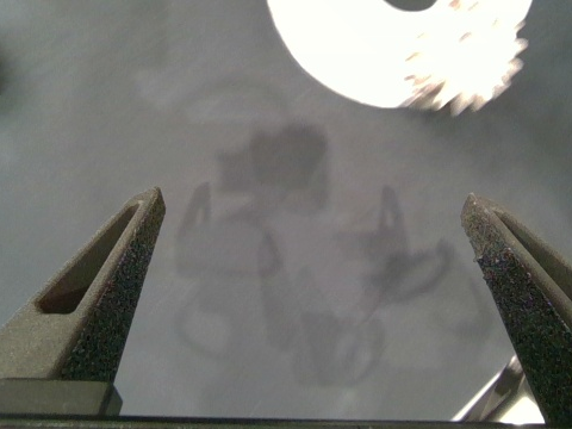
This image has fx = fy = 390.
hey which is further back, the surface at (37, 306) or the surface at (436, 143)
surface at (436, 143)
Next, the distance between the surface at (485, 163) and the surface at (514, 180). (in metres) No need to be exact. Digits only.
0.02
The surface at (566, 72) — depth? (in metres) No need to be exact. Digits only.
0.22
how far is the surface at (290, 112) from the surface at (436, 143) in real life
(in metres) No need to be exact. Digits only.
0.09
